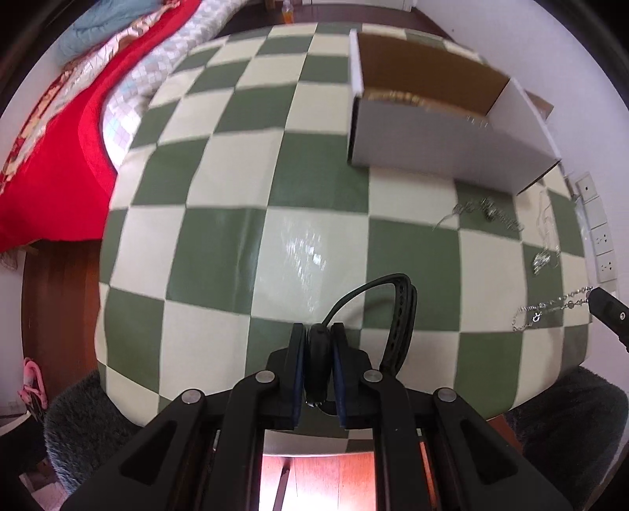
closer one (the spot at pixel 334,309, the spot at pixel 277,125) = The spot at pixel 334,309
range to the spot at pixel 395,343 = 109 mm
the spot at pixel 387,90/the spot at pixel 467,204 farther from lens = The spot at pixel 387,90
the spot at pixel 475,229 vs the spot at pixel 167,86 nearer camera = The spot at pixel 475,229
